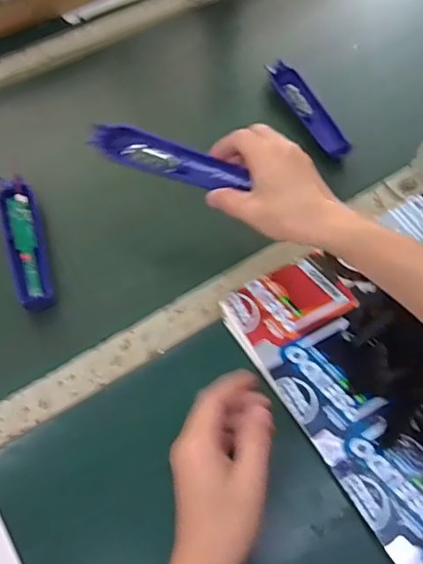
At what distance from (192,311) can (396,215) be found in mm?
243

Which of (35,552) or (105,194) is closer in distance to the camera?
(35,552)

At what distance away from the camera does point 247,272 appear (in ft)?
1.746

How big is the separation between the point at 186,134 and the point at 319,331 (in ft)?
1.495

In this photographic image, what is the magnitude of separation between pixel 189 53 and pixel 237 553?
0.692m

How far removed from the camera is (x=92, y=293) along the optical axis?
736mm

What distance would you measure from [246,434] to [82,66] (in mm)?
581

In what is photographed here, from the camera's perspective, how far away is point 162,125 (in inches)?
31.43

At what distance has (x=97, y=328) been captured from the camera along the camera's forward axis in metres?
0.734

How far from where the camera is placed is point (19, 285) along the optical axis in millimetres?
513

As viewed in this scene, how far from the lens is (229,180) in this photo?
0.492 meters

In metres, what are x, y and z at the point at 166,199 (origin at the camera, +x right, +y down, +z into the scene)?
(-0.069, -0.125, 0.777)

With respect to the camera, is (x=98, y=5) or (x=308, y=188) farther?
(x=98, y=5)

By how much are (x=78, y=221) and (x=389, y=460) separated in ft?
1.694

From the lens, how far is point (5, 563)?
40.4 cm

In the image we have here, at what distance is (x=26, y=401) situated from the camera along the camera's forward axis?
0.470m

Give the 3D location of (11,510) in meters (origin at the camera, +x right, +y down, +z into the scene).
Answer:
(-0.167, 0.191, 0.427)

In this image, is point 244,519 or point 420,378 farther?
point 420,378

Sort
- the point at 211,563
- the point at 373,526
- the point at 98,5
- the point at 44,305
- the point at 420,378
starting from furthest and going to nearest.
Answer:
1. the point at 98,5
2. the point at 44,305
3. the point at 420,378
4. the point at 373,526
5. the point at 211,563

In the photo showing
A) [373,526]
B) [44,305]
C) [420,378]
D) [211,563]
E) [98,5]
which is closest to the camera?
[211,563]

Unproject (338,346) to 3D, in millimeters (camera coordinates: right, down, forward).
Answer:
(119, 60, 481)

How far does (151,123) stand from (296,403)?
0.514m

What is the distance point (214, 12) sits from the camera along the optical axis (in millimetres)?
793
